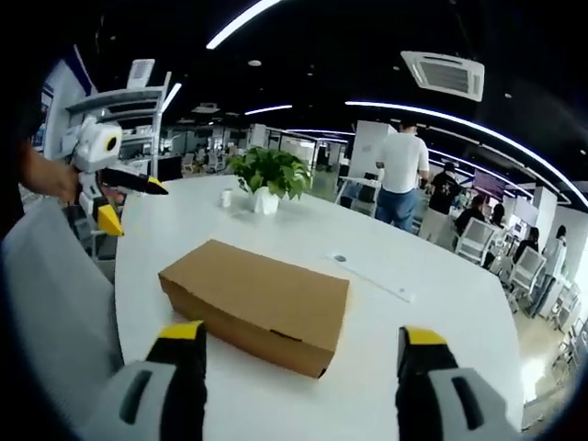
Tell me how far into the scene the spot at pixel [229, 203] sits, measured from the camera. (in cm) Answer in a sentence.
From the lens, the spot at pixel [229, 203] is about 89.6 cm away.
Find the distance between the spot at pixel [237, 192] and the spot at pixel [390, 176]. (in cm) Answer in a sentence.
Going straight from the spot at pixel [237, 192] to the spot at pixel [390, 176] covers 124.3 cm.
Is the separation between the spot at pixel [198, 266] and the camera under 10 cm?
no
camera to the spot at pixel [182, 266] distance pls
(in cm) Answer in a sentence.
The distance between the lens and the spot at pixel [182, 266] is 28.4 cm.
Give the depth of the spot at pixel [144, 251] relative to the camera. (in cm) Answer in a sentence.
Looking through the camera, the spot at pixel [144, 251] is about 43.7 cm away.
How far does the spot at pixel [232, 176] lie from the point of view of this shot, in cm? Answer in a sentence.
Measured from the camera, the spot at pixel [232, 176] is 178.0 cm away.
